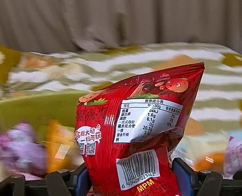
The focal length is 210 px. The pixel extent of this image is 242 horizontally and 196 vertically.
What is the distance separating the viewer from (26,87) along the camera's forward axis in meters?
1.074

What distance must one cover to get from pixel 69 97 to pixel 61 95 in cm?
1.6

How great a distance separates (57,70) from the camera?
3.655ft

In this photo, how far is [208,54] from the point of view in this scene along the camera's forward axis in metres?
1.106

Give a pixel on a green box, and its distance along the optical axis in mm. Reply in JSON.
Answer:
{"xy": [7, 123], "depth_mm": 423}

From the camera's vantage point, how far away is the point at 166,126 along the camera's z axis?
122mm

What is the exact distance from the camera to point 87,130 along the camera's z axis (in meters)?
0.127

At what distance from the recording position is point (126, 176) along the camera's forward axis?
113mm

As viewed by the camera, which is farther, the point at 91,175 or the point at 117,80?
the point at 117,80

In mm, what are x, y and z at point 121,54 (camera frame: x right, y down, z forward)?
(-2, -258, 1205)

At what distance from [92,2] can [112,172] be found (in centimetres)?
131.5

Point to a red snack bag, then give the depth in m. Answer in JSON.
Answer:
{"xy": [138, 137], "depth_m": 0.115}

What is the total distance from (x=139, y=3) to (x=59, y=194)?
1.365m

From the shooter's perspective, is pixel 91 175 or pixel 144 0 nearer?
pixel 91 175

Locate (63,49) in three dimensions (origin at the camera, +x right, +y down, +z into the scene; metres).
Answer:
(-0.434, -0.366, 1.484)

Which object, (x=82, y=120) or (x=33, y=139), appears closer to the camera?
(x=82, y=120)

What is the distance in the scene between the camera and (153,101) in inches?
4.76

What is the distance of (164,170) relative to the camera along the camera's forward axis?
0.399 feet
